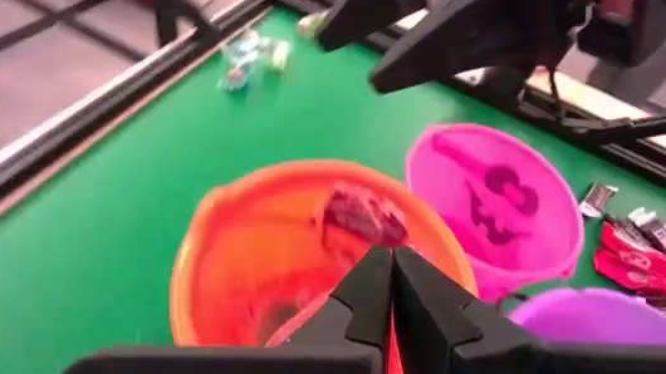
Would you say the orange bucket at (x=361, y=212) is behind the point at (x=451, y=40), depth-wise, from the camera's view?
yes
